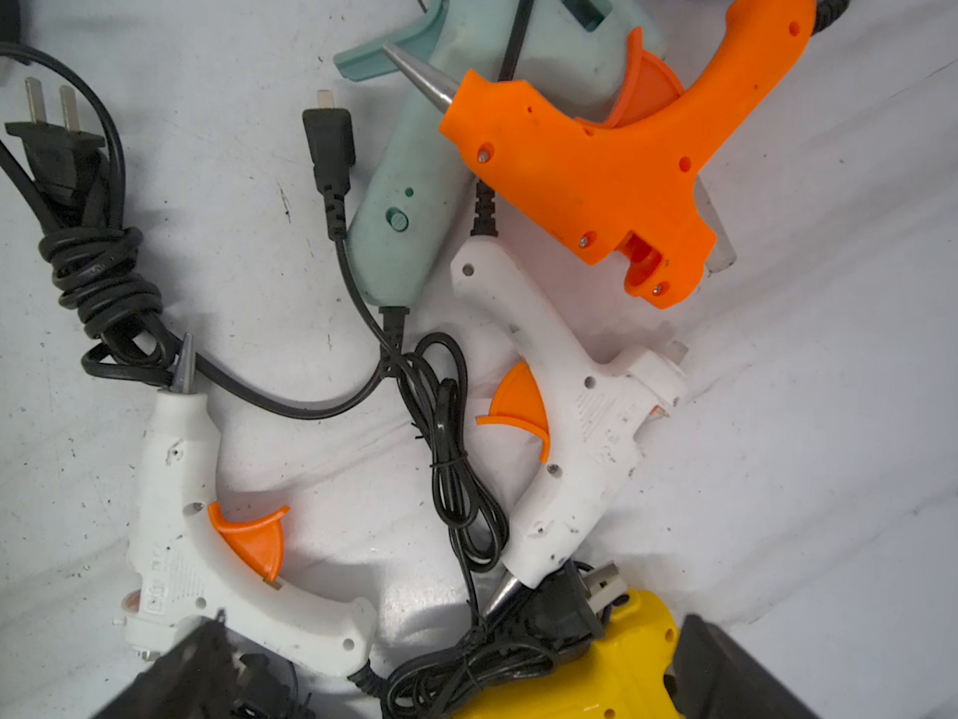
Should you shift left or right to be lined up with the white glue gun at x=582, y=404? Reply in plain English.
In this image, the white glue gun at x=582, y=404 sits on the gripper's right.
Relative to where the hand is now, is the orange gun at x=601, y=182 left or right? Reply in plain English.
With the gripper as reference, the orange gun at x=601, y=182 sits to the right.
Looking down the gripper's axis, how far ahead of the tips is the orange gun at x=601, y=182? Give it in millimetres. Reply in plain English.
The approach depth from the fingertips to the orange gun at x=601, y=182 is about 105 millimetres.
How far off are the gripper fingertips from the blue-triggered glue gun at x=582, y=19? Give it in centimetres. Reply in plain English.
Measured from the fingertips, the blue-triggered glue gun at x=582, y=19 is 19.1 centimetres away.
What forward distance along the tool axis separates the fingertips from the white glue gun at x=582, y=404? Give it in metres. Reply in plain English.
The white glue gun at x=582, y=404 lies ahead of the gripper tips, along the gripper axis, by 0.102 metres.
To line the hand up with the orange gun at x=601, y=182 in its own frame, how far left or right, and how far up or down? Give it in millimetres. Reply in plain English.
In the end effector's frame, pointing the fingers straight at the orange gun at x=601, y=182 calls for a shift of 45 millimetres to the right and 73 millimetres up.
